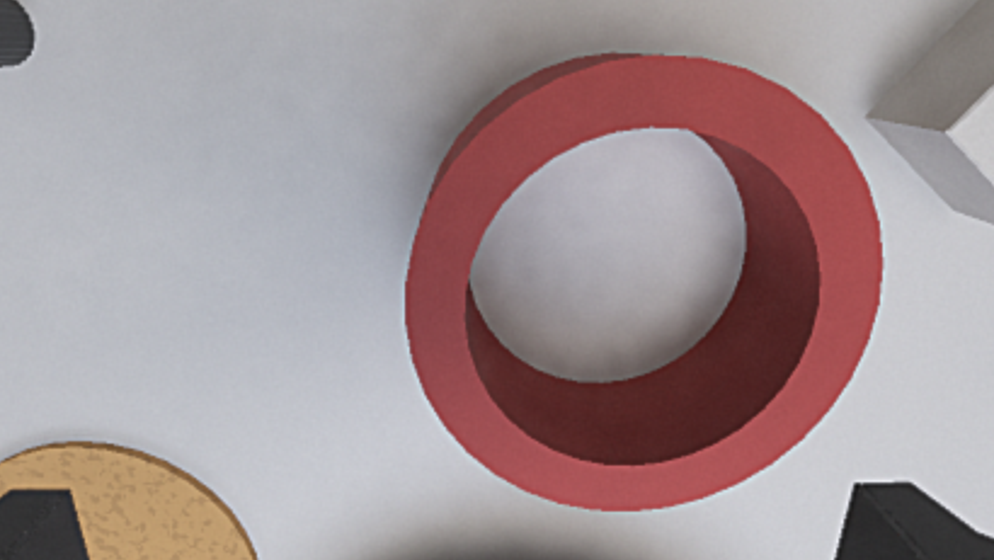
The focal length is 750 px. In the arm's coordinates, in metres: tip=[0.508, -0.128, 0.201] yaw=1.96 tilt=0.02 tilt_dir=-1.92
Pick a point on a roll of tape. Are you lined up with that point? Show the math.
Roll of tape: at (733, 369)
Spot straight below the gripper: (470, 274)
Gap right in the image ≈ 0.067 m
Gap up in the image ≈ -0.018 m
Image right, in the arm's axes = (cos(yaw), sin(yaw)) = (cos(1.96), sin(1.96)) = (-0.379, 0.925)
Image up, in the arm's axes = (-sin(yaw), cos(yaw)) = (-0.925, -0.379)
Move = gap right · image right + gap up · image up = 0.067 · (-0.379, 0.925) + (-0.018) · (-0.925, -0.379) = (-0.009, 0.069) m
Target = tip + move = (0.508, -0.128) + (-0.009, 0.069) = (0.499, -0.059) m
Distance to move = √((-0.009)² + 0.069²) = 0.070 m
Lined up (within 0.02 m)? 0.070 ≥ 0.02, so no
